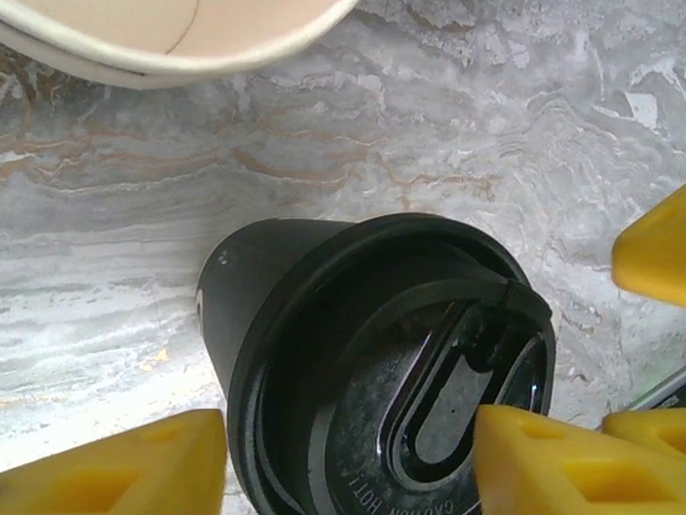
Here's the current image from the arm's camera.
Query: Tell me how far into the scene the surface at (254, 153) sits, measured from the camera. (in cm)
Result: 21.2 cm
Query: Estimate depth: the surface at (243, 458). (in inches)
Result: 4.4 in
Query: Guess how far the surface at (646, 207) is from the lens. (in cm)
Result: 34.0 cm
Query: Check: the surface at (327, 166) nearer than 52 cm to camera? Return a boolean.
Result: true
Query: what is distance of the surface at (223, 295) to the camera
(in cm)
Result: 15.5 cm
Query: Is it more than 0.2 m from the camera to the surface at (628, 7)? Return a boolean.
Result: true
